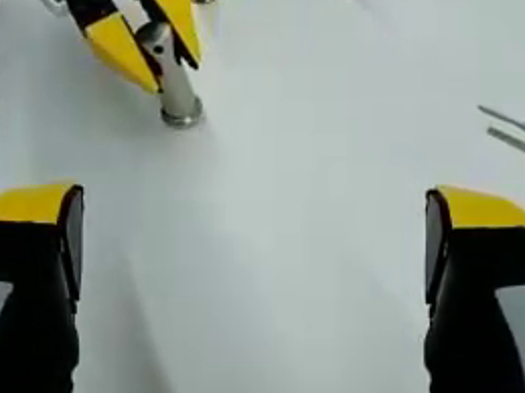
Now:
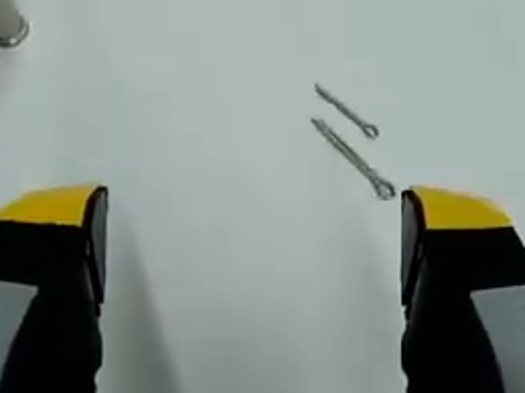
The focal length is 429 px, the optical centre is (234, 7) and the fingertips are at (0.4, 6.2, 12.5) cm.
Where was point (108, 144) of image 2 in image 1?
[317, 206]
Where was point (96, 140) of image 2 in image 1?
[304, 204]
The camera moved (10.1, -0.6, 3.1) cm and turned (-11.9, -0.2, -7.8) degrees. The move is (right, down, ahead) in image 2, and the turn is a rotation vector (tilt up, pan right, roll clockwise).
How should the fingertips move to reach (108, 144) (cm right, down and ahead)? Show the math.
Same point in image 1: (317, 206)
Lens distortion: too large to triangulate
Estimated depth ≈ 18.5 cm
Right of the camera ≈ -5.8 cm
Down from the camera ≈ 6.4 cm
From the fingertips = (right, down, depth) - fingertips = (-5.8, 6.4, 18.5) - (0.4, 6.2, 12.5) = (-6.2, 0.2, 6.0) cm
Is that point where the fingertips would close? no
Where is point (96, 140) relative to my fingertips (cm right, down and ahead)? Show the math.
Same point in image 1: (304, 204)
Lens distortion: too large to triangulate
Estimated depth ≈ 18.6 cm
Right of the camera ≈ -6.4 cm
Down from the camera ≈ 6.2 cm
From the fingertips = (right, down, depth) - fingertips = (-6.4, 6.2, 18.6) - (0.4, 6.2, 12.5) = (-6.8, 0.0, 6.1) cm
Is that point where the fingertips would close? no
